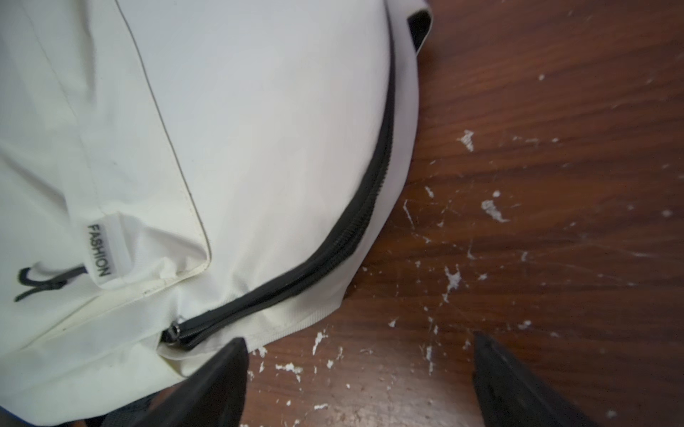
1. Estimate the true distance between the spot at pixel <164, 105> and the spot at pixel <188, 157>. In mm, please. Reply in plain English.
In the real scene, the spot at pixel <164, 105> and the spot at pixel <188, 157> are separated by 44mm, point to point.
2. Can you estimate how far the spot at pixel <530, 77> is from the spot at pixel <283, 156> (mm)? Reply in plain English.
Measured point to point, the spot at pixel <283, 156> and the spot at pixel <530, 77> are 160mm apart.
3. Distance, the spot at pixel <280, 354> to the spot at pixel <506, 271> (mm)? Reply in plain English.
The segment joining the spot at pixel <280, 354> and the spot at pixel <506, 271> has a length of 157mm.
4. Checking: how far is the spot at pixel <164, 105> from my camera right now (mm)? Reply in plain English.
Measured from the camera, the spot at pixel <164, 105> is 170mm away.
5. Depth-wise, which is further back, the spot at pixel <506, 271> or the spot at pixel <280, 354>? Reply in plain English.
As for the spot at pixel <506, 271> and the spot at pixel <280, 354>, the farther away is the spot at pixel <280, 354>.
